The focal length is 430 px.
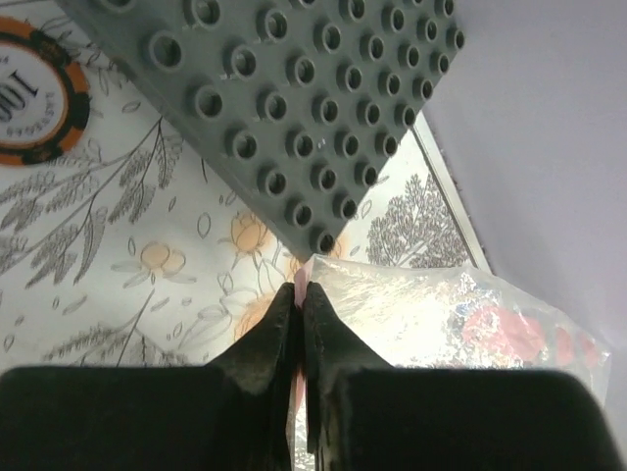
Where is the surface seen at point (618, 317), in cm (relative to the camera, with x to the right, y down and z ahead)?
(19.5, 5.2, 27.2)

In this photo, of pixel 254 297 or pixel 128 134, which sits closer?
pixel 128 134

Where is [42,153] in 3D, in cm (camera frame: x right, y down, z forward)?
(-8.2, -2.5, 12.5)

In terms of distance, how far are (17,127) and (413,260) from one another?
19.0 centimetres

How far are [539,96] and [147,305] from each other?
186 millimetres

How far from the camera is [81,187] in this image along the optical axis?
0.136m

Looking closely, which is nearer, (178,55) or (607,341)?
(178,55)

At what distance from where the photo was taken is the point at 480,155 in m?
0.233

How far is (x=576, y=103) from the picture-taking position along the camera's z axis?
6.81 inches

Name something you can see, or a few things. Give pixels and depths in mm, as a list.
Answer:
- grey studded plate (295, 98): 135 mm
- loose chip (2, 90): 114 mm

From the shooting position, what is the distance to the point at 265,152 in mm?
130

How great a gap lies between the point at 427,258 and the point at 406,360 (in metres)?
0.068

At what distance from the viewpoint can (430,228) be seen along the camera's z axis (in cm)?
23.4

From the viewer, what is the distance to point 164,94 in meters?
0.105

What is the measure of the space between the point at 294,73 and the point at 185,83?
0.036 metres

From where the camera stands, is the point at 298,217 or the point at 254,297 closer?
the point at 298,217

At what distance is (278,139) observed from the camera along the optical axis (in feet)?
0.437

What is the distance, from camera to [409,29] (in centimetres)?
16.5
